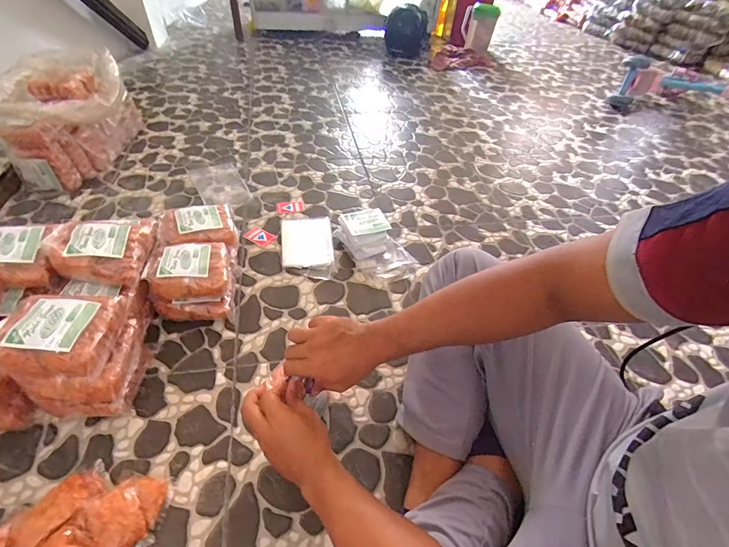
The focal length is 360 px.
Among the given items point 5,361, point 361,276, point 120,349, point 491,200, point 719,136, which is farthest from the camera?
point 719,136

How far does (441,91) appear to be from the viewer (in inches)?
73.42

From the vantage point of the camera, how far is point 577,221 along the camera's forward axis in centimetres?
114.8

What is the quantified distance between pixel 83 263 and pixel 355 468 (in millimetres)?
596

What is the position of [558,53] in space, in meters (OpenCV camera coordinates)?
(1.212, -1.371, 2.287)

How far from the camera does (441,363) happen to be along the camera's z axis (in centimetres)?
58.1

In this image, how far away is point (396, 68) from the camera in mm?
2045

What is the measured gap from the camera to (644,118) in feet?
5.571

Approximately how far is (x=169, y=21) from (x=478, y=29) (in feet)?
6.043

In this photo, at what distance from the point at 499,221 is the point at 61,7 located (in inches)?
71.71

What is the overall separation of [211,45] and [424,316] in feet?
7.588

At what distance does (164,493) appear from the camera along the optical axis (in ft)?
1.822

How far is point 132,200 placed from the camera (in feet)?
3.461

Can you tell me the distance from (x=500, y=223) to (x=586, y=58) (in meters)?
1.918

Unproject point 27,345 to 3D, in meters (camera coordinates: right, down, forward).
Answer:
(-0.484, 0.103, 0.515)

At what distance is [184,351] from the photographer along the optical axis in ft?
2.419

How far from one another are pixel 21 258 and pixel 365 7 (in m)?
2.242

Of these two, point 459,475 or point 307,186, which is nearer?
point 459,475

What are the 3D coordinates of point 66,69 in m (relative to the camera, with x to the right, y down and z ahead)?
(-0.861, -0.588, 1.042)

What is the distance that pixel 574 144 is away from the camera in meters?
1.502

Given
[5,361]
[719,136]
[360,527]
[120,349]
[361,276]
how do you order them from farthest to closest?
[719,136]
[361,276]
[120,349]
[5,361]
[360,527]

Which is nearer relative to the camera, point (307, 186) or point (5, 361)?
point (5, 361)
